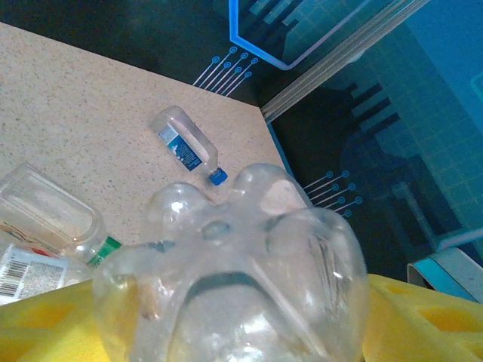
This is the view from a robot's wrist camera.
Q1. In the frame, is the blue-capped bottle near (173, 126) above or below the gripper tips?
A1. above

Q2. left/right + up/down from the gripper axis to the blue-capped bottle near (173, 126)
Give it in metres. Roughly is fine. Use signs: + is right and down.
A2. (-0.12, 0.07)

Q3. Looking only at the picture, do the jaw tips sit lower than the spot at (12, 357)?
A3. no

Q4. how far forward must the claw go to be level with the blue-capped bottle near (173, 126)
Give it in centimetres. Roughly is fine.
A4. 41

